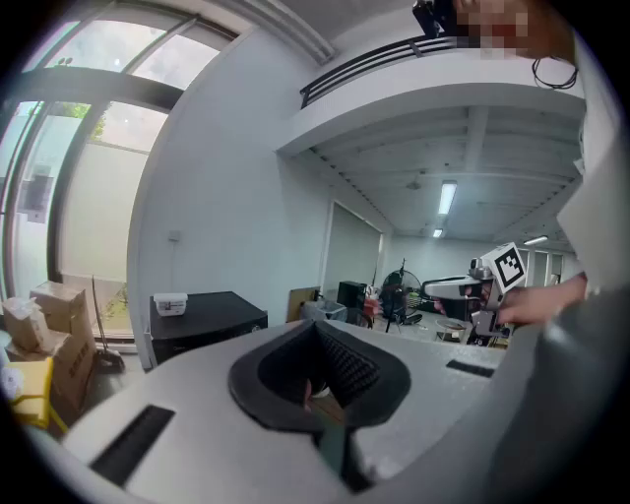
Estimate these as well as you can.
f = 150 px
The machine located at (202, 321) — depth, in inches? 22.8 inches.
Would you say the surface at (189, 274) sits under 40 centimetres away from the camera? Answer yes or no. No.
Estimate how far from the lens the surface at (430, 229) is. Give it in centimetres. 458.3 centimetres.
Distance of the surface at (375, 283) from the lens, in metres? 5.412 metres.
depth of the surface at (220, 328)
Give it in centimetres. 57.2 centimetres.
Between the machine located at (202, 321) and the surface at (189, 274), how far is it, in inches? 28.9 inches.
